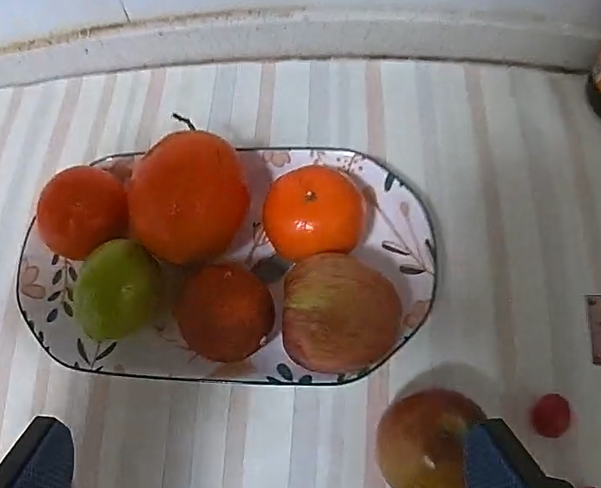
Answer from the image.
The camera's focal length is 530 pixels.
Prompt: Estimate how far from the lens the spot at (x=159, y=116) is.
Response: That's 0.412 m.

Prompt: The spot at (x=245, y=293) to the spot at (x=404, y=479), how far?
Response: Somewhere around 0.129 m.

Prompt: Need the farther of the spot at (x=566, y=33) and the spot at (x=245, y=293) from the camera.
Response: the spot at (x=566, y=33)

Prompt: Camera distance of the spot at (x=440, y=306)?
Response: Its depth is about 0.332 m.

